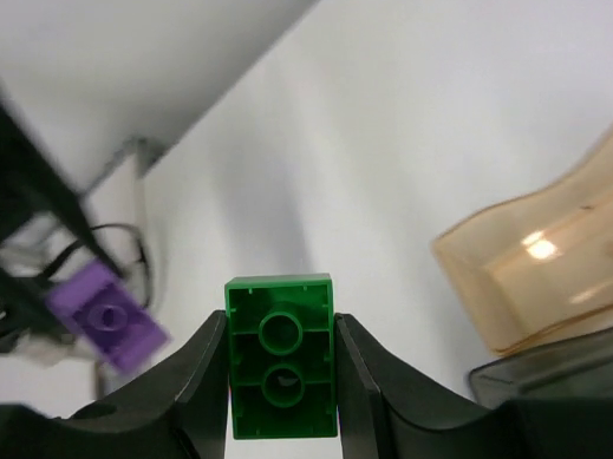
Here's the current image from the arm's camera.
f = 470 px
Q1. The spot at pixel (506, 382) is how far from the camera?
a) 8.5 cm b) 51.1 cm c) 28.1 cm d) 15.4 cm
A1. c) 28.1 cm

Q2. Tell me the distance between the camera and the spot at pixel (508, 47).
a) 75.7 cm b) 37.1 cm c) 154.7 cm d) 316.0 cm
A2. b) 37.1 cm

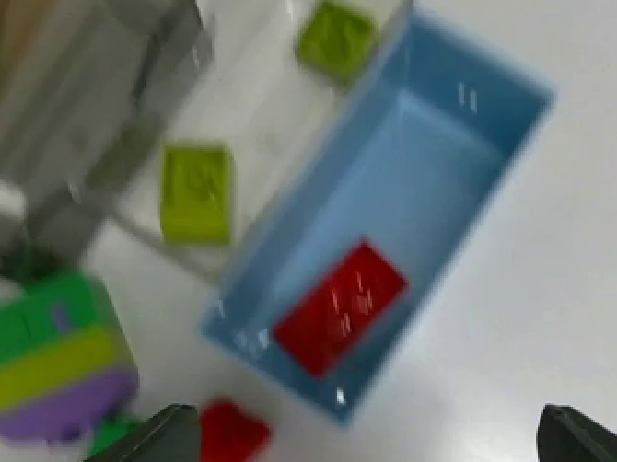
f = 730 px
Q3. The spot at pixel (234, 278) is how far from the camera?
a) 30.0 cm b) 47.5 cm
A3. a) 30.0 cm

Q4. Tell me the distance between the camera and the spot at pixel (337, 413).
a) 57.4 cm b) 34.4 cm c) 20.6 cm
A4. b) 34.4 cm

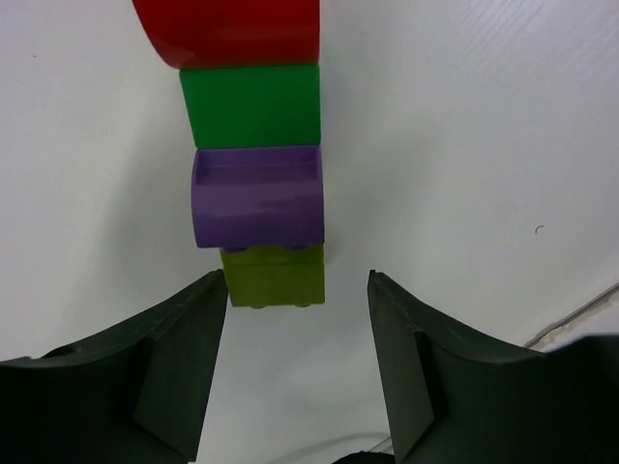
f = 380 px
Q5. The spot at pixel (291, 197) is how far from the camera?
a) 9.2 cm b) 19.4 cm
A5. a) 9.2 cm

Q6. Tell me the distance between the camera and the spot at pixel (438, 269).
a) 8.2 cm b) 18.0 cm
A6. b) 18.0 cm

